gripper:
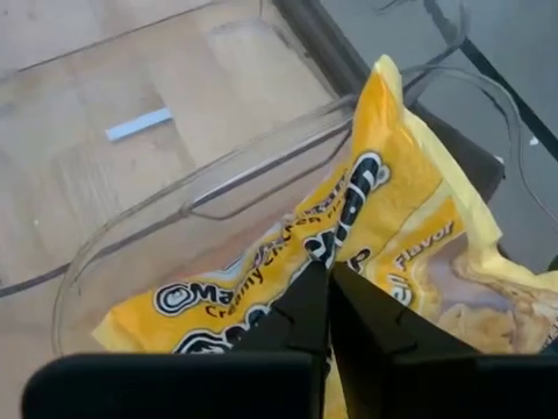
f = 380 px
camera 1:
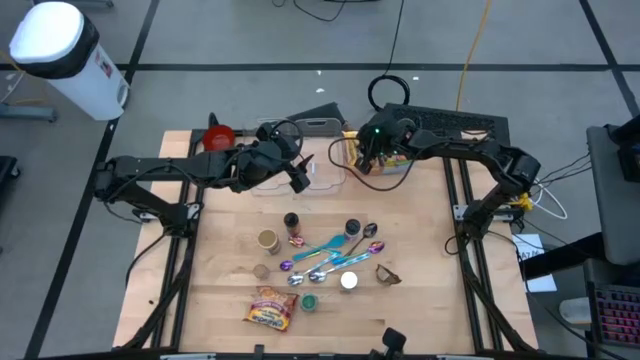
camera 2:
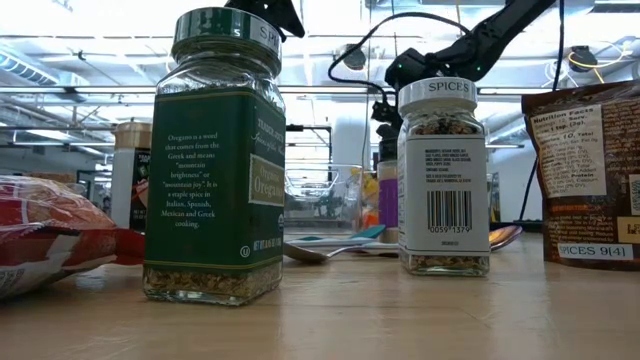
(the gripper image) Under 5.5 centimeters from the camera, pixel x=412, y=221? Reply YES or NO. NO
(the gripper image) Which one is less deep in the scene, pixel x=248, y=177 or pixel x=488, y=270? pixel x=488, y=270
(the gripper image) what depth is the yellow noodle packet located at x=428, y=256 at 12.6 centimeters
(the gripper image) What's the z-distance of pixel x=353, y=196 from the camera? 11.1 centimeters
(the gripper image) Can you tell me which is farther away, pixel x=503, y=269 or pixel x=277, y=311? pixel x=503, y=269
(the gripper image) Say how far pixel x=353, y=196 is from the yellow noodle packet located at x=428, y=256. 3.8 centimeters
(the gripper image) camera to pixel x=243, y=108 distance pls 25.6 centimeters
